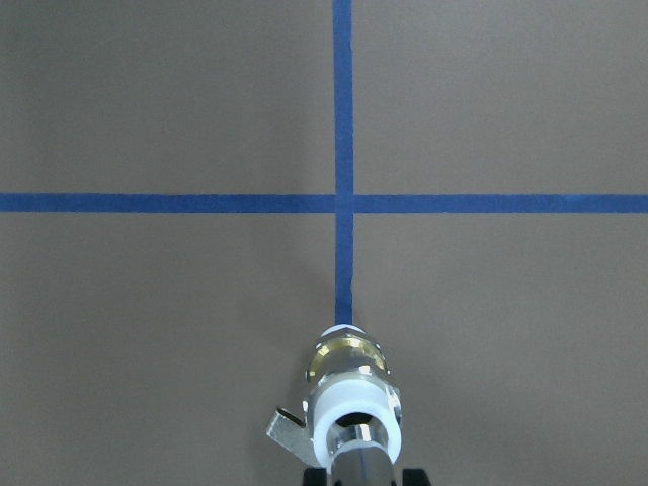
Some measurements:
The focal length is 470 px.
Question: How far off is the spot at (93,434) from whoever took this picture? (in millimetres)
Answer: Approximately 272 millimeters.

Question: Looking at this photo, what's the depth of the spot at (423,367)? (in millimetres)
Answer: Estimated at 267 millimeters.

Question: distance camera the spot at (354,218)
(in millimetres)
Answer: 258 millimeters, roughly.

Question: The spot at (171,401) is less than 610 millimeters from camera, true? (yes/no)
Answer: Yes

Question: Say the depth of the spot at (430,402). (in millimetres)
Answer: It's about 269 millimeters away.

